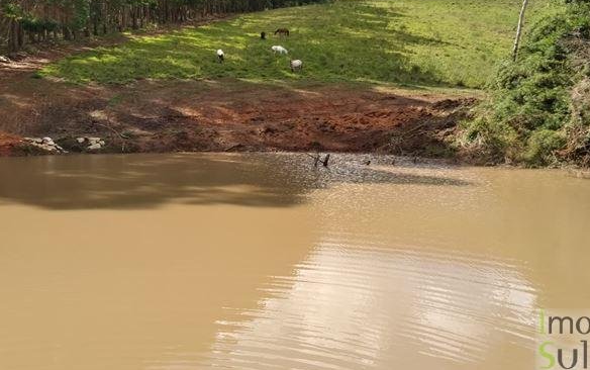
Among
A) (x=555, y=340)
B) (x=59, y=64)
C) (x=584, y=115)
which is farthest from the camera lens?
(x=59, y=64)

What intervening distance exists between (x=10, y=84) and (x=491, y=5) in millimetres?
44172

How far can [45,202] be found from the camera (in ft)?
41.5

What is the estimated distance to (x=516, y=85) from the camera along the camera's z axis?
20.3 metres

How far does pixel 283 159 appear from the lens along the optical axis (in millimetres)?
19181

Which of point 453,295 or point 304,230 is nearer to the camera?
point 453,295

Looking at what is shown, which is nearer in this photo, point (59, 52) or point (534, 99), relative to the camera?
point (534, 99)

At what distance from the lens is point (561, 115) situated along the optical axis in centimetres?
1838

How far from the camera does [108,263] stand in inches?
351

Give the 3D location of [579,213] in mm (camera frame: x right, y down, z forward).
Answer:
(5929, 601, 12776)

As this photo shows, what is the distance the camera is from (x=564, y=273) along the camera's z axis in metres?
8.95

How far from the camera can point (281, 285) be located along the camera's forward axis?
8116 mm

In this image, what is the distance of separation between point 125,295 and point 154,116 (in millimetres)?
15757

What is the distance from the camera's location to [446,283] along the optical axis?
27.4ft

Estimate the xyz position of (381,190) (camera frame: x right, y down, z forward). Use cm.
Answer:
(205, 13, 1466)

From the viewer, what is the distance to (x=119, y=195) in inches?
531

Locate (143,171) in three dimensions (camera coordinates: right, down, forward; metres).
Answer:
(-4.01, -0.37, 16.70)

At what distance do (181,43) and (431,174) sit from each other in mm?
20219

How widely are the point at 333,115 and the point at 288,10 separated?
3278 cm

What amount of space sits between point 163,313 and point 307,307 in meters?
1.66

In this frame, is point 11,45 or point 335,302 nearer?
point 335,302

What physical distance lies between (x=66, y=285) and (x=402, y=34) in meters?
33.7

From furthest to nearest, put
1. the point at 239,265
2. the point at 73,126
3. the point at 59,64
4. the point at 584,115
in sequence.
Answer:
1. the point at 59,64
2. the point at 73,126
3. the point at 584,115
4. the point at 239,265
